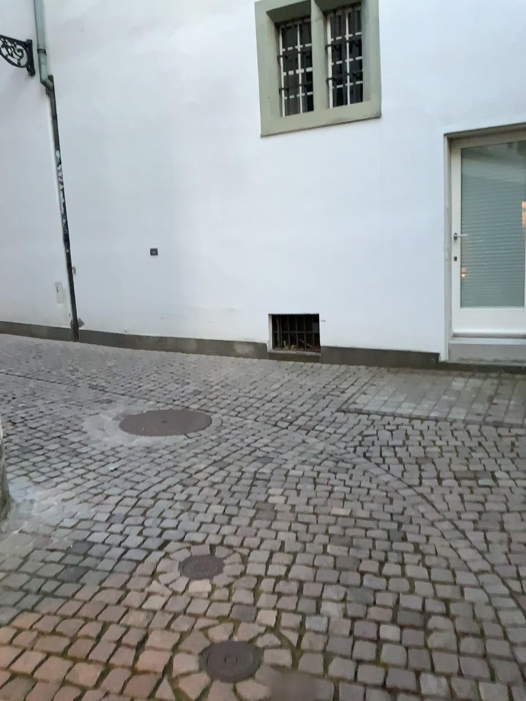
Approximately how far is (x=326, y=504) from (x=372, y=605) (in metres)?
0.91

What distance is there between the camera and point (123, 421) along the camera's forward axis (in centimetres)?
463

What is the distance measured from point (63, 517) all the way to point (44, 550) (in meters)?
0.32

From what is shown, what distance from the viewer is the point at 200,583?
2.41 metres

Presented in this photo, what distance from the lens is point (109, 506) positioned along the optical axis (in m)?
3.11

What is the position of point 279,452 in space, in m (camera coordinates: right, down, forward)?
(0.12, 0.74, 3.97)

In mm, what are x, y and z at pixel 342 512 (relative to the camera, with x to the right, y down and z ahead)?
(421, 885, 3051)

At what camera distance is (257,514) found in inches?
119

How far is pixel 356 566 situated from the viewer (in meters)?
2.52

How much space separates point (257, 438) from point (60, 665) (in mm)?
2445

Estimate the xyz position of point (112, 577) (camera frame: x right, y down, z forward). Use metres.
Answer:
(-0.63, 0.99, 2.45)

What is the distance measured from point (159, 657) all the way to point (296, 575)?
0.70m

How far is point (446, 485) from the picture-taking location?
131 inches

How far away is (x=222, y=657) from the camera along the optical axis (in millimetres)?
1964

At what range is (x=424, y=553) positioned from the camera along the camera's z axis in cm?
263

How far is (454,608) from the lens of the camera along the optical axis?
7.34ft
